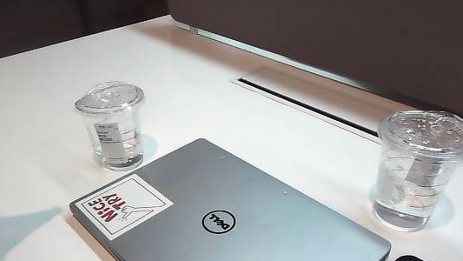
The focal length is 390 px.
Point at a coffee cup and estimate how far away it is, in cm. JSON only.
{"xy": [111, 124], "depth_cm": 53.7}
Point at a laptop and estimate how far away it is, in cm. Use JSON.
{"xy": [231, 246], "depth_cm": 44.0}
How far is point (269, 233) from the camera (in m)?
0.45
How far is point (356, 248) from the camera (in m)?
0.43
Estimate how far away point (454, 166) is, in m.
0.42
